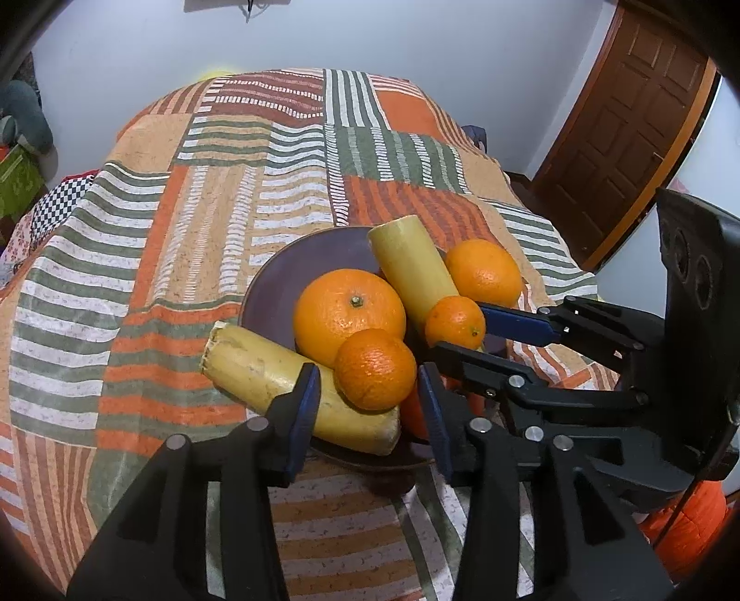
check: width of the small tangerine at 374,369 < 7 centimeters?
Answer: Yep
Please tell me whether the small tangerine at 374,369 or the patchwork cloth at 185,231 is farther from the camera.
Answer: The patchwork cloth
From the camera's point of view, which is nearer: the dark purple plate at 297,258 or the large orange at 350,309?
Answer: The large orange
